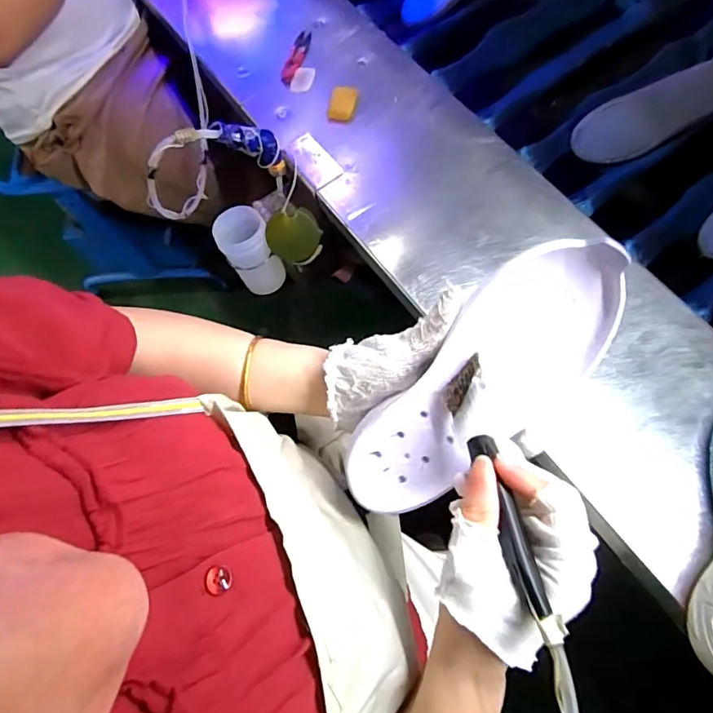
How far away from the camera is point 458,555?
0.262 metres

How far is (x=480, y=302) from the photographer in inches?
12.41

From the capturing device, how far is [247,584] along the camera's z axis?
0.236 m

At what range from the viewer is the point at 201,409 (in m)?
0.287

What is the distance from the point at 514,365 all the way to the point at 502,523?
0.104 meters

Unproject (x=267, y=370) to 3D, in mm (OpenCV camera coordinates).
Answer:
(-69, 11, 381)

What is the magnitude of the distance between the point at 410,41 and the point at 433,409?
2.398 feet

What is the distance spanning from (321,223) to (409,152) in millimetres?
153

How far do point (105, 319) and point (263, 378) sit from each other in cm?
11.9

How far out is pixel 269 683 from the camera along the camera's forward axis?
214 millimetres

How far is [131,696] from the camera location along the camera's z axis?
185 millimetres

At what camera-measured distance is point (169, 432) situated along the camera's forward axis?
0.261 meters

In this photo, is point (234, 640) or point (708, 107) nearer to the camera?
point (234, 640)

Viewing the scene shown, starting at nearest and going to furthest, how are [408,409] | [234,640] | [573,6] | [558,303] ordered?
[234,640] < [558,303] < [408,409] < [573,6]

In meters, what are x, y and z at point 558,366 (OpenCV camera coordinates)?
(0.132, 0.006, 0.321)

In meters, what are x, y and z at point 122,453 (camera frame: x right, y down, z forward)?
(-0.115, 0.047, 0.240)

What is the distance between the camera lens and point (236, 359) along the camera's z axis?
38.6cm

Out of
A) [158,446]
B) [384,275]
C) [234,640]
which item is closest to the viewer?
[234,640]

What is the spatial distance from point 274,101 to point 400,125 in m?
0.197

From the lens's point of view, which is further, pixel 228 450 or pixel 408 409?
pixel 408 409

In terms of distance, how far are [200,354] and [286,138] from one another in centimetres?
43.1

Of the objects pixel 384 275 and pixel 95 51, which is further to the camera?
pixel 95 51

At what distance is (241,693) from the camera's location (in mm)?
204
